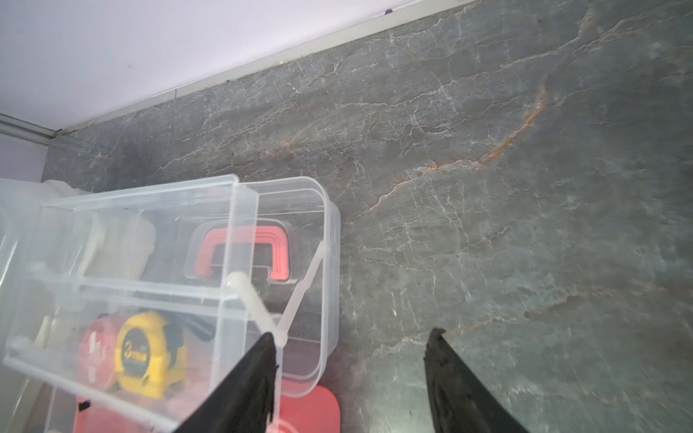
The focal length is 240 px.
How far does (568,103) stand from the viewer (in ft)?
0.65

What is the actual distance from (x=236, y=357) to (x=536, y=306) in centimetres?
21.6

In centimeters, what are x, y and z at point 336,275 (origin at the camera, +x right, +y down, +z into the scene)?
(-1.0, 5.8, 23.9)

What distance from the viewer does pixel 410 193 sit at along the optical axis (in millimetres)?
230

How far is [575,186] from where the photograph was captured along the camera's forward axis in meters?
0.19

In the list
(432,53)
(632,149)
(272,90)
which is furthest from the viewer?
(272,90)

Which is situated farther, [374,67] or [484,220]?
[374,67]

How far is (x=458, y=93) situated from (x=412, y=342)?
0.710 feet

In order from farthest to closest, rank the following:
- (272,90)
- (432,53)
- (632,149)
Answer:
(272,90), (432,53), (632,149)

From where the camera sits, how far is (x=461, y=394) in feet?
0.22

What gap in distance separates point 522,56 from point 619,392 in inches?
9.71

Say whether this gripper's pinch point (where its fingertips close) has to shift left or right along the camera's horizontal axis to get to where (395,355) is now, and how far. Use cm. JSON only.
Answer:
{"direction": "right", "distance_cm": 4.3}

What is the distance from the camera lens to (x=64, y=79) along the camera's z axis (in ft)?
1.34

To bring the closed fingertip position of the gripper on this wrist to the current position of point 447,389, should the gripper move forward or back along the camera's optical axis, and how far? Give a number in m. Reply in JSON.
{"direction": "back", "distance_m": 0.020}

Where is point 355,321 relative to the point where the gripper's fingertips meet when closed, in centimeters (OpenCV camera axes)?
(0.8, 4.6, 13.5)

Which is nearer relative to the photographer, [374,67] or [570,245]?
[570,245]

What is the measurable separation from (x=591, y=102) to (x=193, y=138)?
45.3cm

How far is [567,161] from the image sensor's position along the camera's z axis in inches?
7.51

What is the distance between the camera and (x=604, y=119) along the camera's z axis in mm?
187

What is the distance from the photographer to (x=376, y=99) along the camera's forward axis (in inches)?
10.26

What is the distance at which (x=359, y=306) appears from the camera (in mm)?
231

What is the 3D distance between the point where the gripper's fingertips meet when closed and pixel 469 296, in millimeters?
145

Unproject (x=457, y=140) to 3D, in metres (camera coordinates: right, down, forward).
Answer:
(0.102, -0.061, 0.223)

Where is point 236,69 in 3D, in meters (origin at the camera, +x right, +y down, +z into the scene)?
(-0.159, -0.192, 0.351)

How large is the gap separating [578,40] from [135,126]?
0.60m

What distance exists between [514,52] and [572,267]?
177 mm

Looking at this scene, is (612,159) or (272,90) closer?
(612,159)
